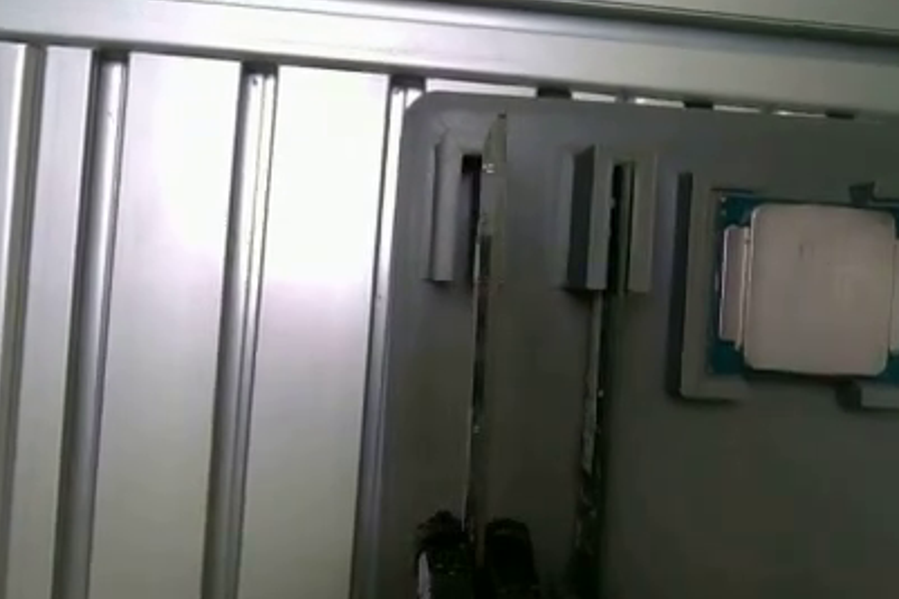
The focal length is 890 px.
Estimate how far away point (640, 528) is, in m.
0.228
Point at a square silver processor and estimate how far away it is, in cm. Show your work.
Location: (814, 301)
Edges: (811, 373), (821, 205)
Apparent size = √((821 - 811)² + (373 - 205)²) = 168 px
Actual size ≈ 4.2 cm
Depth = focal length × actual size / apparent size = 890 × 4.2 / 168 = 22.2 cm
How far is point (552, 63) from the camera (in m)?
0.236
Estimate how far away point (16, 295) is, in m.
0.232
